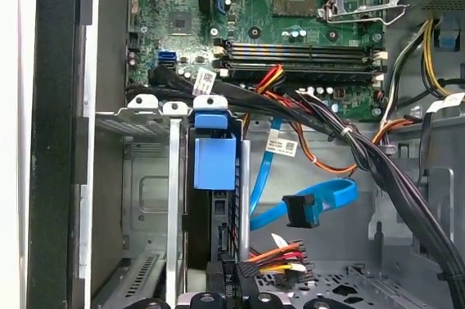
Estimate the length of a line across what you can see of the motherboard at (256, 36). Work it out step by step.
Real size ≈ 24.1 cm
Opposite edges: (129, 36), (381, 36)
Apparent size = 381 - 129 = 252 px
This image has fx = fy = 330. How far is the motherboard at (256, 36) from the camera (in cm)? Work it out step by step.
Distance from the camera = focal length × real size / apparent size = 330 × 24.1 / 252 = 31.6 cm
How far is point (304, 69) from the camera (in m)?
0.297
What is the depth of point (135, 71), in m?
0.307
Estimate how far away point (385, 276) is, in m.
0.303
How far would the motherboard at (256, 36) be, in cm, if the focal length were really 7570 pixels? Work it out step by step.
Distance from the camera = focal length × real size / apparent size = 7570 × 24.1 / 252 = 724.0 cm
